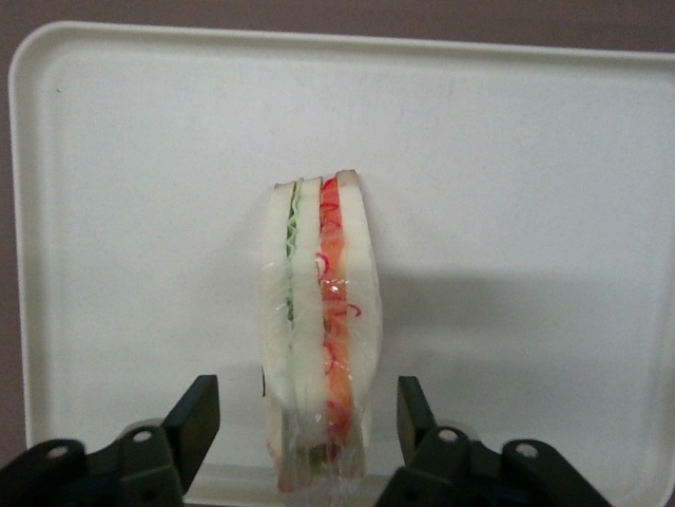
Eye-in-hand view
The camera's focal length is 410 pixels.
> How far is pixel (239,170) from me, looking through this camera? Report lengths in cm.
22.6 cm.
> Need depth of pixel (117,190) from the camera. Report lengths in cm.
22.9 cm.
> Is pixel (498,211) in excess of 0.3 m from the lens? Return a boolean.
False
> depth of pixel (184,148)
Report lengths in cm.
22.5 cm.
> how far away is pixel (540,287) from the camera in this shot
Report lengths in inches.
9.1 in.
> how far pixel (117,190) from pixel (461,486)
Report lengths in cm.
22.3 cm.
